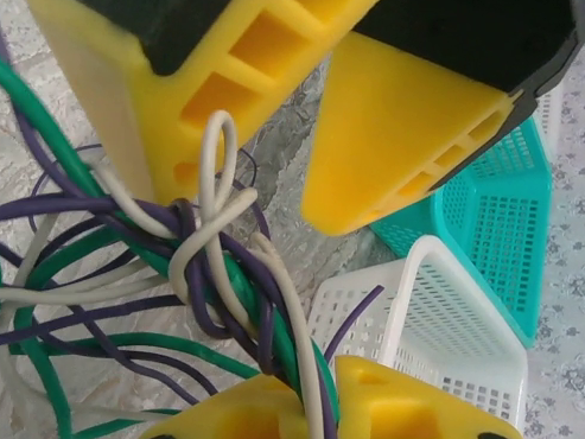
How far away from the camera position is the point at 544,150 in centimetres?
59.1

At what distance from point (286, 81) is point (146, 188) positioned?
29mm

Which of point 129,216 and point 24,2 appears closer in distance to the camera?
point 129,216

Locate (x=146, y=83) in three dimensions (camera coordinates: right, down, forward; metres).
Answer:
(-0.018, -0.017, 0.057)

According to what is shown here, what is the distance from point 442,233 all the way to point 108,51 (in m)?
0.32

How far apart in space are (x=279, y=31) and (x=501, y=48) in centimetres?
7.6

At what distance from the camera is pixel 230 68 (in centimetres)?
6.0

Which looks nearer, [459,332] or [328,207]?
[328,207]

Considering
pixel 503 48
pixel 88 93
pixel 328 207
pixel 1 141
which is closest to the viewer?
pixel 88 93

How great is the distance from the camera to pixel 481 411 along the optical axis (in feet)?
0.22

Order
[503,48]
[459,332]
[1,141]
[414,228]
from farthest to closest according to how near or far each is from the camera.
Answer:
[459,332]
[414,228]
[1,141]
[503,48]

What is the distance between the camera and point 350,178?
132mm

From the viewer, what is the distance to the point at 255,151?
1.127ft

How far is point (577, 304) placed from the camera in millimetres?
571

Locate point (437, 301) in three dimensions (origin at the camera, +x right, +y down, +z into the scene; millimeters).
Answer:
(132, 75, 418)

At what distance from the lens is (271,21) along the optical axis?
0.06 meters

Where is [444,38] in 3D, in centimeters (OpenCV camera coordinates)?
(4.1, -4.8, 12.0)

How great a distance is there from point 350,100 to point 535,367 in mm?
566

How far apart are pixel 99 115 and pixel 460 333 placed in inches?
19.03

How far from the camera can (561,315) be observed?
57.7 centimetres

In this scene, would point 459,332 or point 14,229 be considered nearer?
point 14,229

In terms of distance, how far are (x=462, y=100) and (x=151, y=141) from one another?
0.273 feet

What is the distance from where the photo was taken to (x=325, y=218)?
13.5cm
